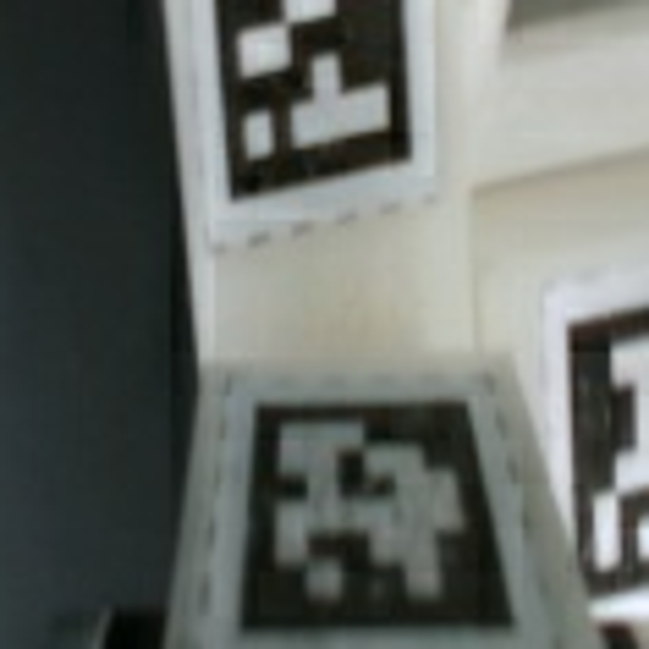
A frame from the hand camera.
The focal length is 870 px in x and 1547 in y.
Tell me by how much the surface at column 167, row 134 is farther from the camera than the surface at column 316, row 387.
The surface at column 167, row 134 sits 11.2 centimeters further back.

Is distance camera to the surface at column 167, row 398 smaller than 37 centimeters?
yes

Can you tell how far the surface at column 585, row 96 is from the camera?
Looks like 10.1 centimeters.

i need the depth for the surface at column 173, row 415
Estimated at 20.6 centimeters.

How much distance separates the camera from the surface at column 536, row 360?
Somewhere near 9.8 centimeters.

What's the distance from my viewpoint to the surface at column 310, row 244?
Maybe 9.4 centimeters.

